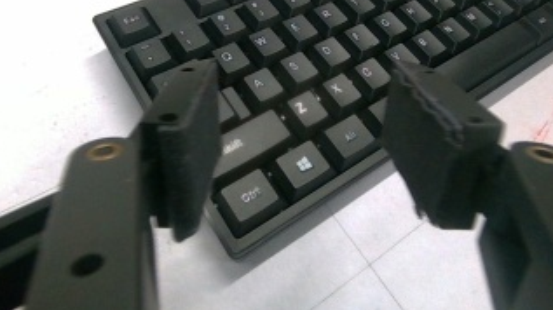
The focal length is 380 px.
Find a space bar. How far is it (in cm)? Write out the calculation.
Location: (505, 47)
Edge pixels: (480, 43), (496, 70)
Apparent size = √((496 - 480)² + (70 - 43)²) = 31 px
True size ≈ 1.6 cm
Distance = focal length × true size / apparent size = 380 × 1.6 / 31 = 19.6 cm
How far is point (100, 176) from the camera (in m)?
0.070
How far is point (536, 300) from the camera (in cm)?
6.0
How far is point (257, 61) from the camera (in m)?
0.170
